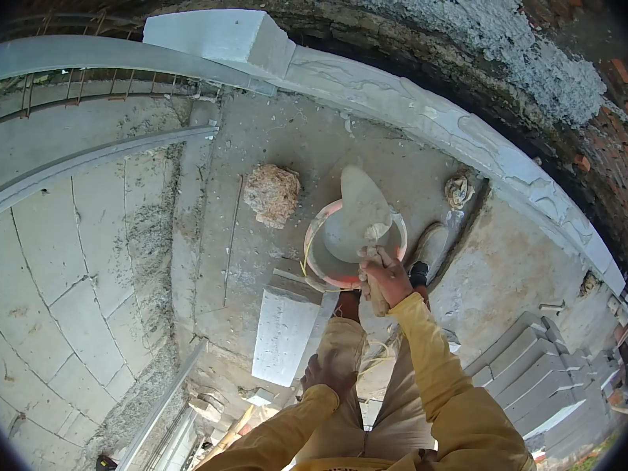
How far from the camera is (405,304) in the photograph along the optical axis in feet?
1.256

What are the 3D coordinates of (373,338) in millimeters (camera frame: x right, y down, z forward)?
(292, 504, 1084)

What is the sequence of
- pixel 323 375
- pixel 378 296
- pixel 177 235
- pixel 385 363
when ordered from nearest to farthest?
pixel 378 296 < pixel 323 375 < pixel 177 235 < pixel 385 363

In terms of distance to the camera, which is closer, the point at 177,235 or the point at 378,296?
the point at 378,296

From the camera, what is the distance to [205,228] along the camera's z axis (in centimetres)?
98.2

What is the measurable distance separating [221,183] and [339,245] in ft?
1.654

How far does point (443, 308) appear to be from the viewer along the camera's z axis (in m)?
0.889

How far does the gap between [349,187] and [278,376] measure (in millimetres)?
934

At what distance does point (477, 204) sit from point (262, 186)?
0.745 metres

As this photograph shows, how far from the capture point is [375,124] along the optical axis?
0.696 metres

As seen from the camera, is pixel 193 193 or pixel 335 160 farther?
pixel 193 193

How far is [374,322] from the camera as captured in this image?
1048mm

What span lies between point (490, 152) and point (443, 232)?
395mm

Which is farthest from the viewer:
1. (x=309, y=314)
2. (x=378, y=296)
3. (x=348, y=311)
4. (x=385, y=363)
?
(x=385, y=363)

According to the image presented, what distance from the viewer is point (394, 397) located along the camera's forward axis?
47.1 centimetres

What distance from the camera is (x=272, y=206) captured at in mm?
660

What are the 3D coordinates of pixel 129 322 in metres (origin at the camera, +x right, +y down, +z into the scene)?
(-0.818, 0.395, 0.792)

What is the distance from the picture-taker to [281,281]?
0.823 m

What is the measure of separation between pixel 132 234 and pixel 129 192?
17.1 centimetres

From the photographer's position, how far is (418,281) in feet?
2.523

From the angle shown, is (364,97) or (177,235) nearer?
(364,97)

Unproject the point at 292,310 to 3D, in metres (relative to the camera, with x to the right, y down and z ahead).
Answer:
(-0.075, 0.262, 0.809)

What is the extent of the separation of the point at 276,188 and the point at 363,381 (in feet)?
3.792
